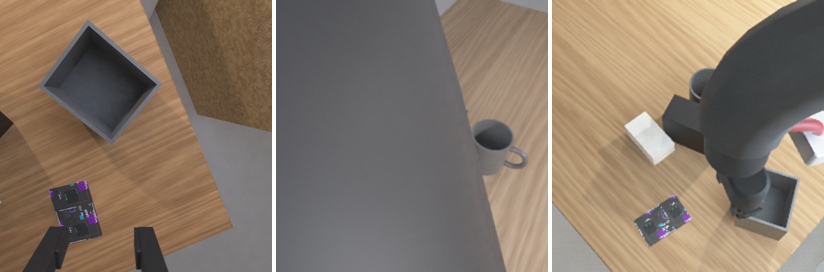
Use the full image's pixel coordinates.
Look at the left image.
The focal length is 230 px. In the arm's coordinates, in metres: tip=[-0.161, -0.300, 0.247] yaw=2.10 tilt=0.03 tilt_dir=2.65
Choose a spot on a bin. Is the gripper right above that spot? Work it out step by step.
Bin: pixel (100, 83)
Spot straight below the gripper: (108, 153)
Error right in the picture ≈ -0.010 m
Error up in the picture ≈ 0.090 m
Picture right, in the arm's axes = (cos(yaw), sin(yaw)) = (cos(2.10), sin(2.10)) = (-0.505, 0.863)
Picture up, in the arm's axes = (-sin(yaw), cos(yaw)) = (-0.863, -0.505)
Move = error right × picture right + error up × picture up = -0.010 × (-0.505, 0.863) + 0.090 × (-0.863, -0.505) = (-0.073, -0.054) m
New position = tip + move = (-0.161, -0.300) + (-0.073, -0.054) = (-0.234, -0.354) m
Length of the move = √((-0.073)² + (-0.054)²) = 0.091 m
Lined up (within 0.02 m)? 0.091 ≥ 0.02, so no
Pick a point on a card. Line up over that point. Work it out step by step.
Card: pixel (75, 211)
Spot straight below the gripper: (108, 153)
Error right in the picture ≈ -0.045 m
Error up in the picture ≈ -0.083 m
Picture right, in the arm's axes = (cos(yaw), sin(yaw)) = (cos(2.10), sin(2.10)) = (-0.505, 0.863)
Picture up, in the arm's axes = (-sin(yaw), cos(yaw)) = (-0.863, -0.505)
Move = error right × picture right + error up × picture up = -0.045 × (-0.505, 0.863) + (-0.083) × (-0.863, -0.505) = (0.094, 0.003) m
New position = tip + move = (-0.161, -0.300) + (0.094, 0.003) = (-0.067, -0.297) m
Length of the move = √(0.094² + 0.003²) = 0.094 m
Lined up before moving (within 0.02 m)? 0.094 ≥ 0.02, so no
